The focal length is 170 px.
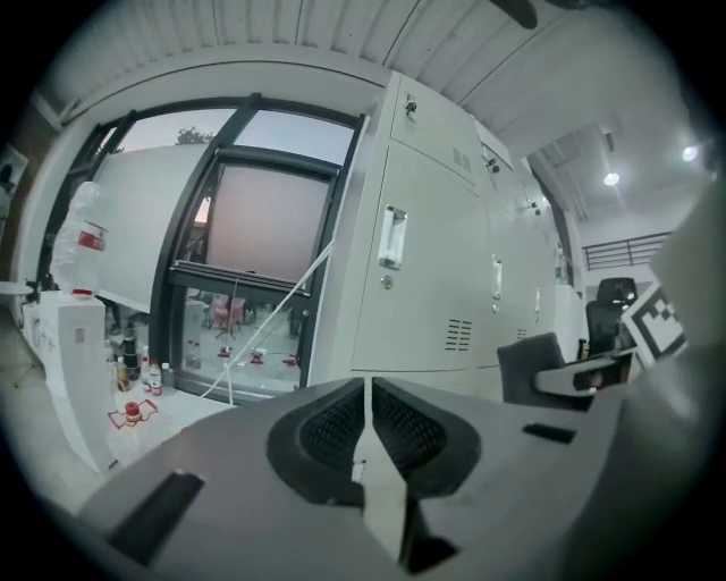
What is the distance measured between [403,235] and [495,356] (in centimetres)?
36.6

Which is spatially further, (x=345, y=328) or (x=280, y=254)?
(x=280, y=254)

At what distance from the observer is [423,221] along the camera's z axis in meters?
0.290

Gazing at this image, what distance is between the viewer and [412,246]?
0.279 meters

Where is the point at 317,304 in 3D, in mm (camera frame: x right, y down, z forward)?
(-252, 68, 875)

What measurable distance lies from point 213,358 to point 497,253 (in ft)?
4.999

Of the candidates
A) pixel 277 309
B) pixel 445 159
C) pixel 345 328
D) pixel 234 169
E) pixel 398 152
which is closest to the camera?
pixel 345 328

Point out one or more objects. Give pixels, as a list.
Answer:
- window (255,226)

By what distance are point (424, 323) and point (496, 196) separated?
0.448 meters

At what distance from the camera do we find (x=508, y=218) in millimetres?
403

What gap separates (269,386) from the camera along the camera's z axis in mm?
935

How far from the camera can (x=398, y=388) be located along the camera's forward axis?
0.086m

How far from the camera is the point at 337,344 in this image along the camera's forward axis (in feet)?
0.759

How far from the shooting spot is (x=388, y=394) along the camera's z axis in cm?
8.5

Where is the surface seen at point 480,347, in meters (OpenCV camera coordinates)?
(0.253, 0.123, 0.325)

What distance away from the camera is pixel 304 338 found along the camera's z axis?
2.911 feet

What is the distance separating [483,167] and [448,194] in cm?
25.2
